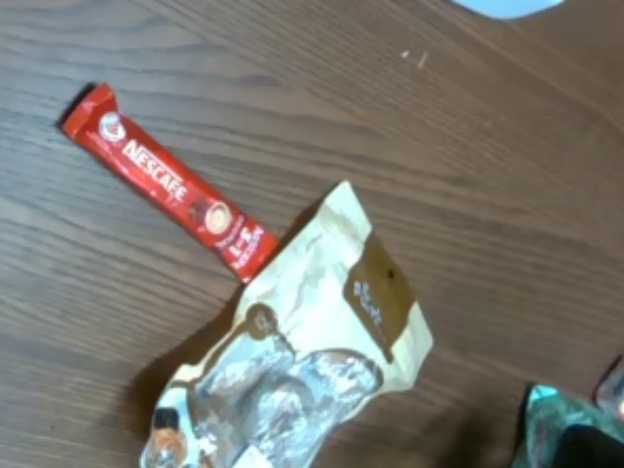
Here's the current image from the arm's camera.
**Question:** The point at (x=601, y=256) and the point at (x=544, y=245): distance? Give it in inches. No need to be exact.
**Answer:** About 3 inches apart.

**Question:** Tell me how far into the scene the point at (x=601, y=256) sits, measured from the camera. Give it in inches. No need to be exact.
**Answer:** 26 inches, roughly.

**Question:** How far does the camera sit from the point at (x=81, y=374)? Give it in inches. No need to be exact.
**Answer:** 15 inches, roughly.

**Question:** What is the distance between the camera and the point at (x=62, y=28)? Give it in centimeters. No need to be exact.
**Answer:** The depth is 34 centimeters.

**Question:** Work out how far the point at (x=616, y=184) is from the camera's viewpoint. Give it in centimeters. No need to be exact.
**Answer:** Approximately 65 centimeters.

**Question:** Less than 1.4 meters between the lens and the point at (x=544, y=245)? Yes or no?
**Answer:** yes

